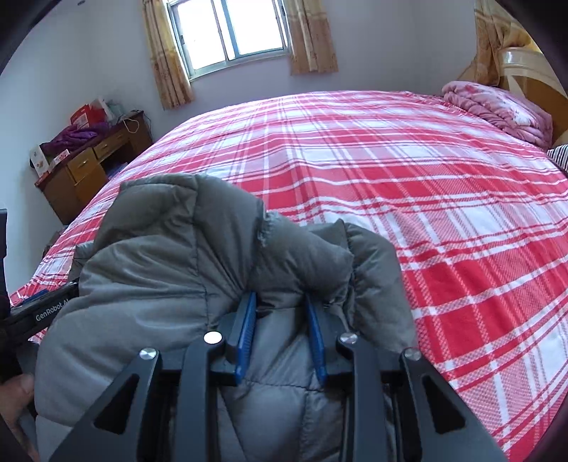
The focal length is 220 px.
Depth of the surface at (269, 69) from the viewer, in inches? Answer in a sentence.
Measured from the camera, the surface at (269, 69) is 56.9 in away.
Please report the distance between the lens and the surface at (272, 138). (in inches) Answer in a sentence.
The camera is separated from the surface at (272, 138) by 15.5 in.
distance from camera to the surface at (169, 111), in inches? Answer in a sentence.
From the lens, the surface at (169, 111) is about 65.4 in away.
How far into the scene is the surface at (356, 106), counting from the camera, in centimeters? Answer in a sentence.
In camera coordinates, the surface at (356, 106) has a depth of 57.5 cm.
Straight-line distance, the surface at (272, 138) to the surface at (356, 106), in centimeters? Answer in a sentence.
The actual distance between the surface at (272, 138) and the surface at (356, 106) is close to 40.2 cm.
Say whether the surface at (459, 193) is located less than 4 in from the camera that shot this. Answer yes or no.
no
